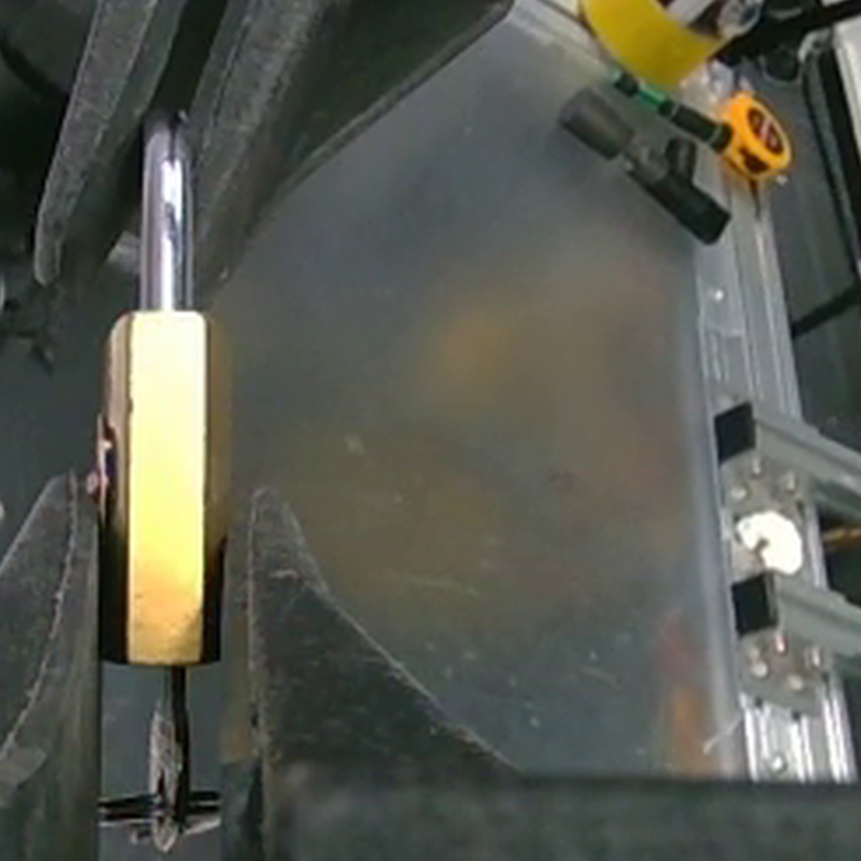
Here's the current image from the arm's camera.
Q: What's the depth to the rectangular brass padlock at <162, 362>? Round it. Write numbers in words.
A: Thirteen centimetres.
Q: How much length does the rectangular brass padlock at <162, 362> have? Round it. Write numbers in words.
A: Three centimetres.
Q: Teleop here, how wide is the rectangular brass padlock at <162, 362> so I can set the jaws? Round it. Write numbers in words.
A: One centimetre.
